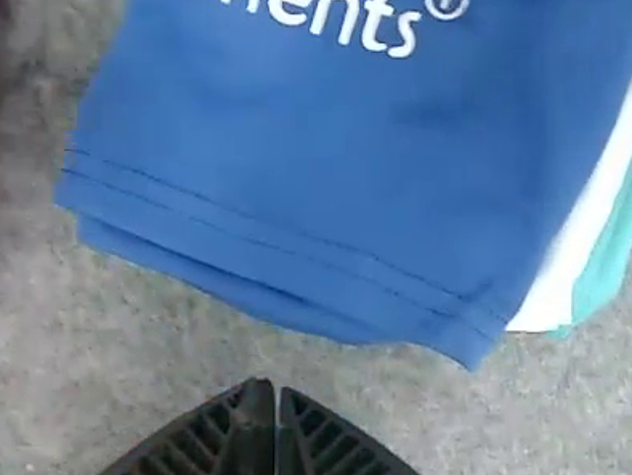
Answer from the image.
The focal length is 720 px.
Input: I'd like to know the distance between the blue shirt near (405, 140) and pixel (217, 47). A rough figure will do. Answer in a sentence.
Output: Measured in 3D, the distance from the blue shirt near (405, 140) to pixel (217, 47) is 6 cm.
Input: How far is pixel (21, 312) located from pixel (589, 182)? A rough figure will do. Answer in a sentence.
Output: The actual distance between pixel (21, 312) and pixel (589, 182) is close to 19 cm.
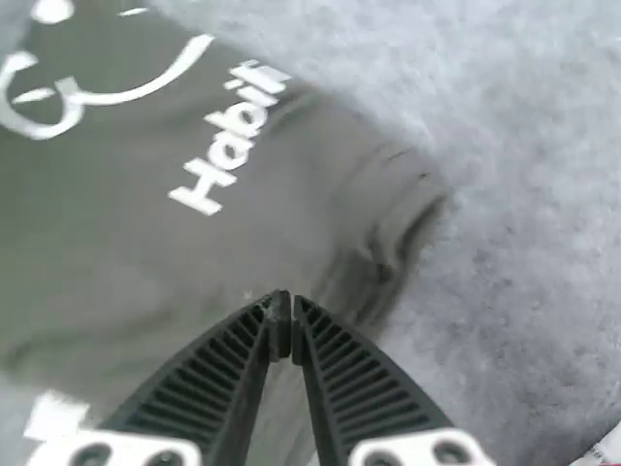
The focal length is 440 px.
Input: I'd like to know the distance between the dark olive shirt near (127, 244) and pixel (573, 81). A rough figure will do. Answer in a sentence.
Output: Measured in 3D, the distance from the dark olive shirt near (127, 244) to pixel (573, 81) is 22 cm.
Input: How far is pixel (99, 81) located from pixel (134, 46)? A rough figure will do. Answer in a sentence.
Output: The actual distance between pixel (99, 81) and pixel (134, 46) is close to 2 cm.
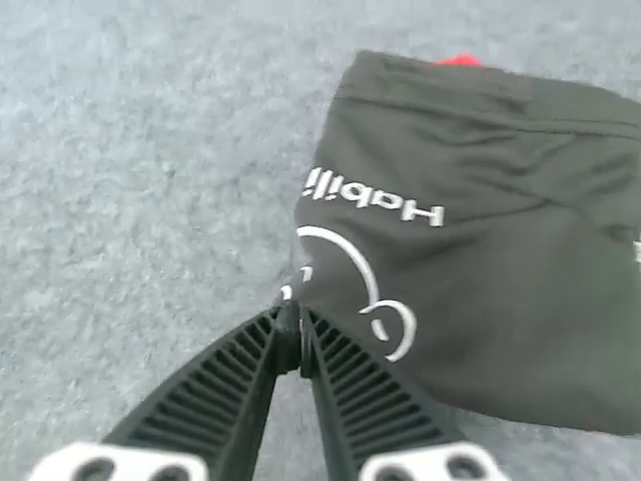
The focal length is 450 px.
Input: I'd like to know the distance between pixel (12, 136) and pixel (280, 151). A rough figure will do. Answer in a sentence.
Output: Measured in 3D, the distance from pixel (12, 136) to pixel (280, 151) is 18 cm.
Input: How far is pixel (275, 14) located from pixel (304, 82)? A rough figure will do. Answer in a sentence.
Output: The actual distance between pixel (275, 14) and pixel (304, 82) is close to 7 cm.
